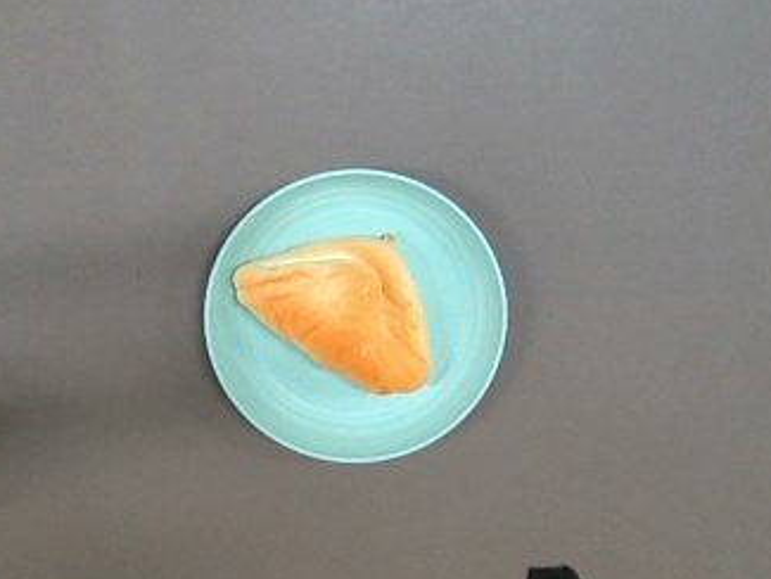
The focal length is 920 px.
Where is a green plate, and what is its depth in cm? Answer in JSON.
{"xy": [304, 406], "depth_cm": 62.9}
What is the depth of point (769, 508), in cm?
65.3
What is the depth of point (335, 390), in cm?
62.9
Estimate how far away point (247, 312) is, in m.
0.62
